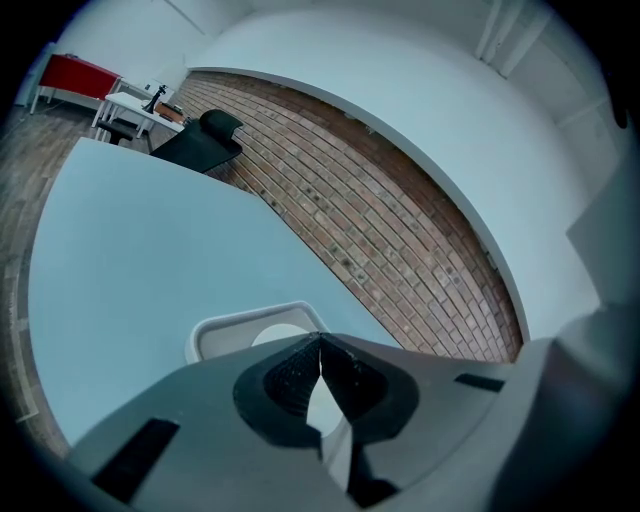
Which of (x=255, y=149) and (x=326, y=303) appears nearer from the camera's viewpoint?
(x=326, y=303)

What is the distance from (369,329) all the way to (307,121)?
3.873ft

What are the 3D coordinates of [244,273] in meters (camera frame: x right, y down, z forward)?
(-0.155, 0.033, 0.284)

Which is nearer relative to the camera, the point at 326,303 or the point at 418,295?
the point at 326,303

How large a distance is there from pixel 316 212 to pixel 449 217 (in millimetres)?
700

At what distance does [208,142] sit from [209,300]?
3.288 ft

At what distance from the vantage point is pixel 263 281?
31.5cm

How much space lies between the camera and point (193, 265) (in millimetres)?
199

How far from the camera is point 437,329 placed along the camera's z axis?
676 millimetres

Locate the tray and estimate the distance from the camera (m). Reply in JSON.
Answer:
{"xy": [215, 335], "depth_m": 0.135}

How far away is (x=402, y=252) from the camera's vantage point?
2.283 feet

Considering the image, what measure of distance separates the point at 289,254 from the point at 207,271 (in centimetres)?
33.3

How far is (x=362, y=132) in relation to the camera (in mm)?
681

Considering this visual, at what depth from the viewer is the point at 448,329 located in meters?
0.661

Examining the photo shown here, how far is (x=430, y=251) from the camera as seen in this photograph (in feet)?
2.177

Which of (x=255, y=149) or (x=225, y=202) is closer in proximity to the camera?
(x=225, y=202)

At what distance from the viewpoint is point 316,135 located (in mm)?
737

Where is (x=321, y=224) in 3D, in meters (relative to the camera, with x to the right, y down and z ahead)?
(0.000, -0.170, 0.769)
